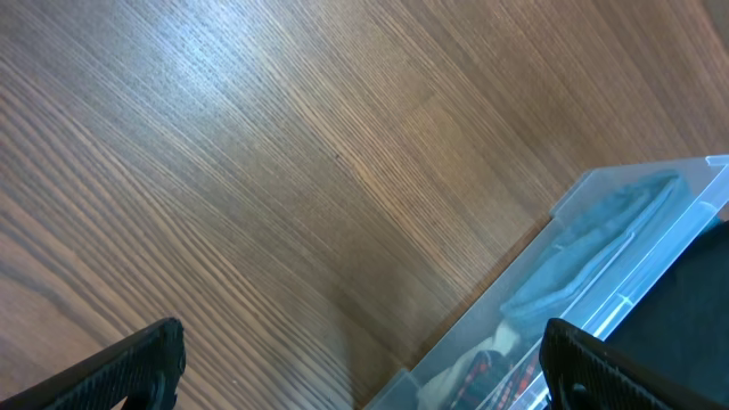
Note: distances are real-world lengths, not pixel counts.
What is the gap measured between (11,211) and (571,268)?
40.7 cm

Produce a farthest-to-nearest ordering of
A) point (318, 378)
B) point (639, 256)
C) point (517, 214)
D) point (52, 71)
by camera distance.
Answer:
point (517, 214)
point (318, 378)
point (52, 71)
point (639, 256)

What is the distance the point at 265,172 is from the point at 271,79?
2.89 inches

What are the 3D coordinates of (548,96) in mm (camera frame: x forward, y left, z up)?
(347, -172, 104)

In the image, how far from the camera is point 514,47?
0.33 meters

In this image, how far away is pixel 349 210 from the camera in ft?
1.03

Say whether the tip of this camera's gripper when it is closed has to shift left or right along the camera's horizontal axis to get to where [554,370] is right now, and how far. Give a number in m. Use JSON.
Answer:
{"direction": "right", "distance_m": 0.047}

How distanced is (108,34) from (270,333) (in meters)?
0.26

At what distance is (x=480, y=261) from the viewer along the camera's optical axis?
0.35m

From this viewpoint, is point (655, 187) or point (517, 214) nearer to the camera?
point (655, 187)

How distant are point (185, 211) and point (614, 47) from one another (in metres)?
0.42

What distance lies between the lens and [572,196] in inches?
13.99

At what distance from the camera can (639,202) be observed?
27.1 centimetres

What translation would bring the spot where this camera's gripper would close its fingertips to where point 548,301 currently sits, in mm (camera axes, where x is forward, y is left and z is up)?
(174, -134, -36)

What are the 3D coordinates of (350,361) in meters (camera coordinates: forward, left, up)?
(0.329, 0.014, -0.139)

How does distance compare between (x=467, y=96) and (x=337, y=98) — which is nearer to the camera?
(x=337, y=98)

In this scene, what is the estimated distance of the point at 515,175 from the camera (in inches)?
13.69

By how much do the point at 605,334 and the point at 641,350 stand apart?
7.3 cm

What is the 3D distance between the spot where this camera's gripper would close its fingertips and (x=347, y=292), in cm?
23.1

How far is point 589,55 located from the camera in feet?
1.16

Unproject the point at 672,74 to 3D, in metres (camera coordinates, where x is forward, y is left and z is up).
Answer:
(0.378, -0.316, 0.136)

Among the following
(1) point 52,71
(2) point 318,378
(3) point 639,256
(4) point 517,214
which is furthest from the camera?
(4) point 517,214

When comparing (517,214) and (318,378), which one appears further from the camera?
(517,214)

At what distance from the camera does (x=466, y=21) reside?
0.32m

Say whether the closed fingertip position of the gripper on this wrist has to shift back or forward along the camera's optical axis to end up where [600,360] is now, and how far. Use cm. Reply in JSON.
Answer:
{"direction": "back", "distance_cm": 2.3}

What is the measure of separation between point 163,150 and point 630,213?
351 millimetres

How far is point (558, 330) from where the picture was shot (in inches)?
3.46
